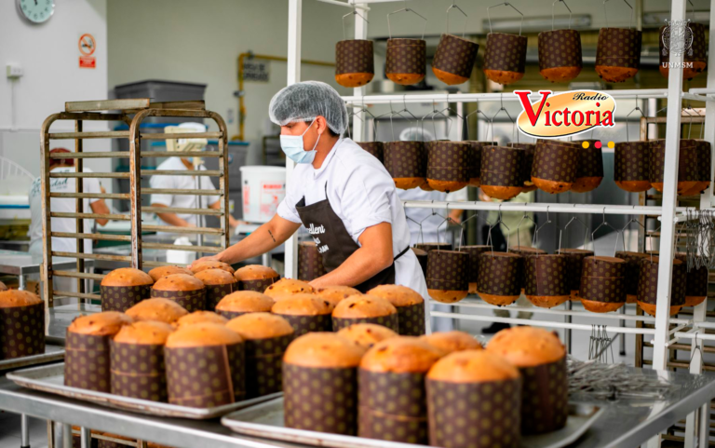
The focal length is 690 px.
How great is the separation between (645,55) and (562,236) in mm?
2053

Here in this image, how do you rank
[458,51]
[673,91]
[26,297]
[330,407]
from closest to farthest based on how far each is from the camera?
[330,407], [26,297], [673,91], [458,51]

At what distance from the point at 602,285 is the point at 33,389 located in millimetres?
2320

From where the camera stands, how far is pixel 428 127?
25.3ft

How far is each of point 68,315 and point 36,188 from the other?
8.72 ft

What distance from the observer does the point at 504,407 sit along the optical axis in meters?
1.00

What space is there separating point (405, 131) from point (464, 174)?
3.05m

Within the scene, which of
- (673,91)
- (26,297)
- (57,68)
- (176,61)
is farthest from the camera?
(176,61)

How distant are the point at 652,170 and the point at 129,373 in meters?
2.38

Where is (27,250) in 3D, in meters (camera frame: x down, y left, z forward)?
(0.20, 2.51, 5.27)

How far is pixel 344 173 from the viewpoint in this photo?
234 centimetres

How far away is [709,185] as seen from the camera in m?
2.99

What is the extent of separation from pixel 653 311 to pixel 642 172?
1.93 ft

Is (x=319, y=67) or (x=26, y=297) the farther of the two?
(x=319, y=67)

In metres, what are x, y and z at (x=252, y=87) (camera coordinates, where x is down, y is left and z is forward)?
(-1.75, 1.34, 8.86)

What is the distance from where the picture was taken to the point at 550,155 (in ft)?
9.74

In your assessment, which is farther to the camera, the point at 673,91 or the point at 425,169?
the point at 425,169

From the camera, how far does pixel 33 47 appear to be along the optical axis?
238 inches

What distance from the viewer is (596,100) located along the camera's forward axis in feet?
9.76

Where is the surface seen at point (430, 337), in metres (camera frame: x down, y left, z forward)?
(0.20, -0.13, 1.24)

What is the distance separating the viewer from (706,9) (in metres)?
5.91

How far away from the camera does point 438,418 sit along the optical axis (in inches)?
40.3
